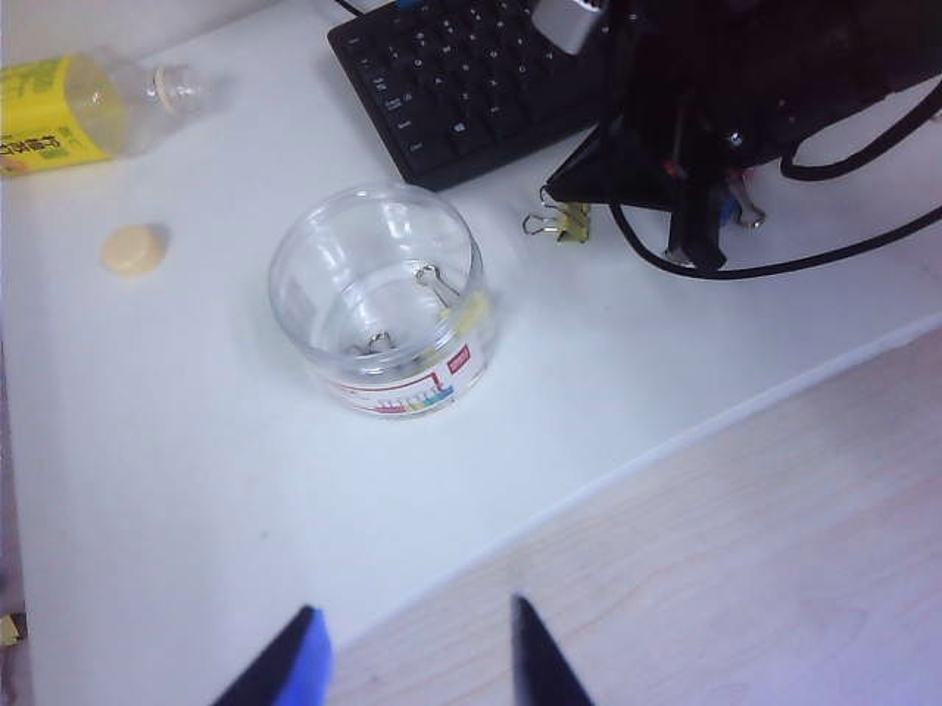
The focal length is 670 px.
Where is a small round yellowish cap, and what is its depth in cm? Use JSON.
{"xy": [133, 250], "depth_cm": 40.8}
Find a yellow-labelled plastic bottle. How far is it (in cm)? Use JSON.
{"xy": [74, 111], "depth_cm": 42.2}
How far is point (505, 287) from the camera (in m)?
0.371
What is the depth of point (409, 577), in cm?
30.5
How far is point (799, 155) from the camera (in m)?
0.379
